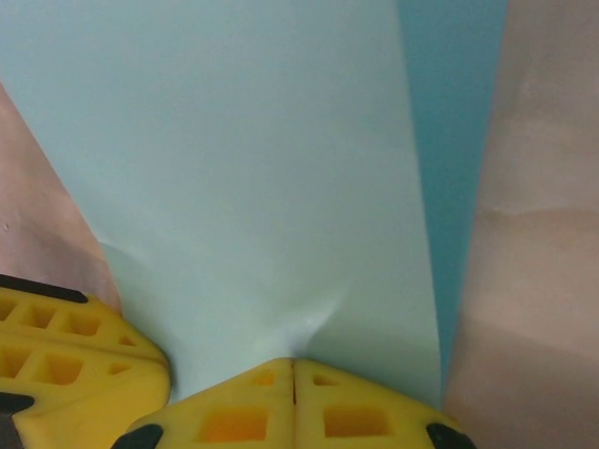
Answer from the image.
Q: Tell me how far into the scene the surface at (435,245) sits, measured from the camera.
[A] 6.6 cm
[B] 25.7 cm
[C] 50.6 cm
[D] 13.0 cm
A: A
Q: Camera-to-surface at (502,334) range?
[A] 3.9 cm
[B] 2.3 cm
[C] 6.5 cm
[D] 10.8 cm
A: C
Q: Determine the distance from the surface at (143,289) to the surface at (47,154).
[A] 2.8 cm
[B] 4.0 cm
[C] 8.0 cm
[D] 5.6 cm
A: D
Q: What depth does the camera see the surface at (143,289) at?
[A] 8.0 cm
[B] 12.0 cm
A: B
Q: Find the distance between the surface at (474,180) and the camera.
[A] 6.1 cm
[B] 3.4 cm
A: A
